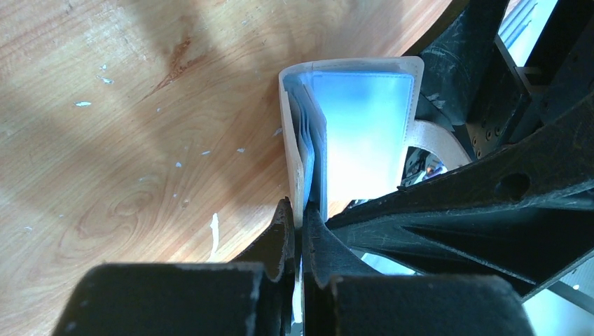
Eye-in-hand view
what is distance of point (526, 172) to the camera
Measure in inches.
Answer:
3.2 inches.
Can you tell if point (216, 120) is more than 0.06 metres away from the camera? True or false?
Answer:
True.
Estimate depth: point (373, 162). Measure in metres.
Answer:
0.187 metres.
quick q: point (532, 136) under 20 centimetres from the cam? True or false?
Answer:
True.
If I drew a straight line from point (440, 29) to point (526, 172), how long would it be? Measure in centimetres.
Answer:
9.7 centimetres.
